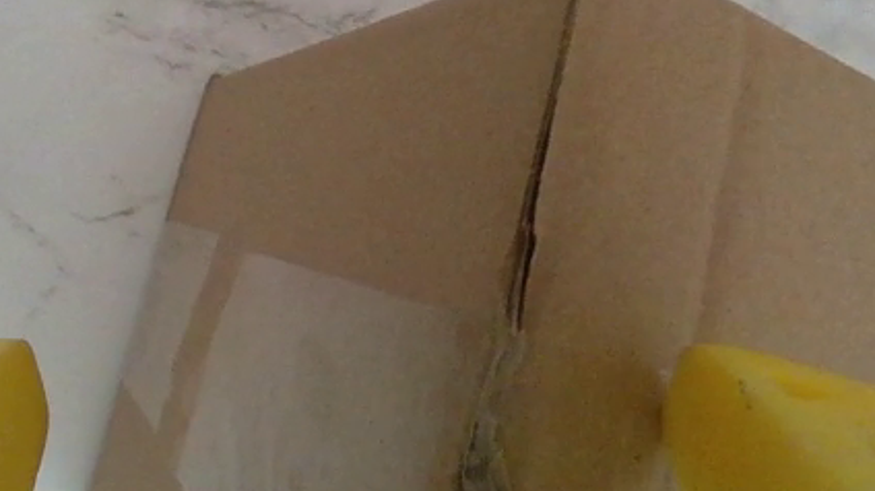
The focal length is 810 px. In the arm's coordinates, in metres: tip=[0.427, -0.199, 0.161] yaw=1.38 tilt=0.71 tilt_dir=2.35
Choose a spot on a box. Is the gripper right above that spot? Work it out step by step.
Box: pixel (459, 221)
Spot straight below the gripper: (129, 264)
Error right in the picture ≈ 0.017 m
Error up in the picture ≈ 0.019 m
Picture right, in the arm's axes = (cos(yaw), sin(yaw)) = (cos(1.38), sin(1.38)) = (0.190, 0.982)
Picture up, in the arm's axes = (-sin(yaw), cos(yaw)) = (-0.982, 0.190)
Move = error right × picture right + error up × picture up = 0.017 × (0.190, 0.982) + 0.019 × (-0.982, 0.190) = (-0.015, 0.020) m
Target = tip + move = (0.427, -0.199) + (-0.015, 0.020) = (0.412, -0.179) m
Distance to move = √((-0.015)² + 0.020²) = 0.025 m
Lined up (within 0.02 m)? 0.025 ≥ 0.02, so no
